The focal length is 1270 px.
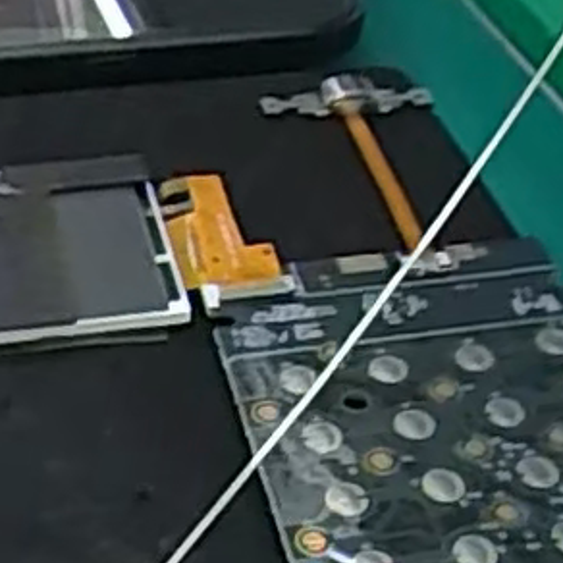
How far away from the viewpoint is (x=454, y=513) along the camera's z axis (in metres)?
0.178

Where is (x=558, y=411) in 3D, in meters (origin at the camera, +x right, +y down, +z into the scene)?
(0.042, 0.020, 0.195)

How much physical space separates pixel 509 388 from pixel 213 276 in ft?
0.175

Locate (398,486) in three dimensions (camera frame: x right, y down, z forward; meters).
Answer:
(0.017, 0.029, 0.181)

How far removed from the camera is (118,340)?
8.20 inches

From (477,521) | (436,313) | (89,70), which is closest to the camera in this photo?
(477,521)

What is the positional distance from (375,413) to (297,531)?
1.05 inches

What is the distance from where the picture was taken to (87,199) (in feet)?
0.754

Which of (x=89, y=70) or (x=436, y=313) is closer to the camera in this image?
(x=436, y=313)

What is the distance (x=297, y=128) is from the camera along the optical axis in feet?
0.863

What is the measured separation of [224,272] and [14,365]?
4.0cm

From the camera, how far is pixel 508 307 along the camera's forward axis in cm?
21.5

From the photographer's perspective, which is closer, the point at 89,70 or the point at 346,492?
the point at 346,492

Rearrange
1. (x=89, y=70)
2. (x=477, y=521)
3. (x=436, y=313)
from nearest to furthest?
(x=477, y=521)
(x=436, y=313)
(x=89, y=70)

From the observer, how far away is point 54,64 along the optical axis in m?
0.337

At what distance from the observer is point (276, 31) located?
1.122 feet

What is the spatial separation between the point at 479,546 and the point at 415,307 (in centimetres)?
5.1

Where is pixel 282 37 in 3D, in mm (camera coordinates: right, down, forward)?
(0, -65, 344)

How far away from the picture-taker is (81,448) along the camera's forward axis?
188mm

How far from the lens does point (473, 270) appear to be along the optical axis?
222 millimetres

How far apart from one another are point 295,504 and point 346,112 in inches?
4.40
